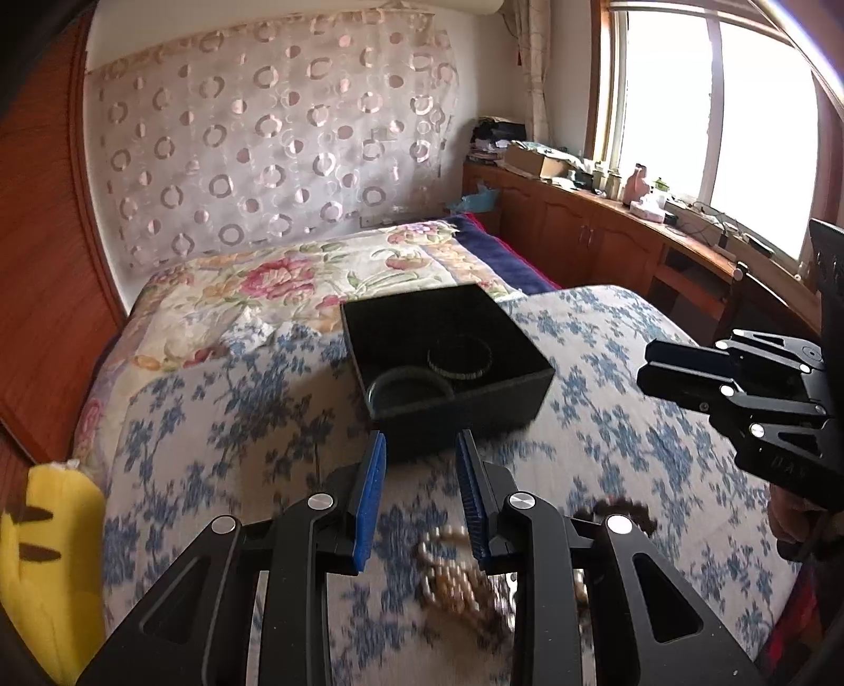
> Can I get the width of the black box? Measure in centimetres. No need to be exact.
Side to side, the width of the black box is about 14 centimeters.
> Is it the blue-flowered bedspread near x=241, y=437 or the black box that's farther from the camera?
Looking at the blue-flowered bedspread and the black box, the one further back is the black box.
